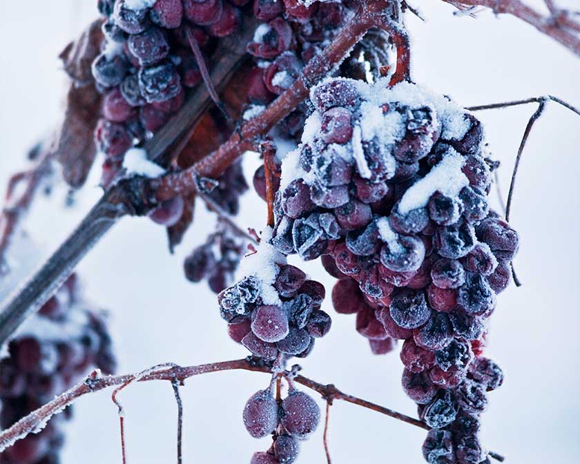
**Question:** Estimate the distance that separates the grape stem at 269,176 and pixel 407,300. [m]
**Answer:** 0.059 meters.

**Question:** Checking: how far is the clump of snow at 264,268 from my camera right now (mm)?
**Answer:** 293 millimeters.

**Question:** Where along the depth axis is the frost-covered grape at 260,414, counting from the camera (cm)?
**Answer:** 29.4 centimeters.

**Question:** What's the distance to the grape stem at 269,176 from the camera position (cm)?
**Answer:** 30.4 centimeters.

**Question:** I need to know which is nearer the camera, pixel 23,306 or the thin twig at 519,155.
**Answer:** The thin twig at 519,155.

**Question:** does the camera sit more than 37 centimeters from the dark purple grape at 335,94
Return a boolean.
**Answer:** False

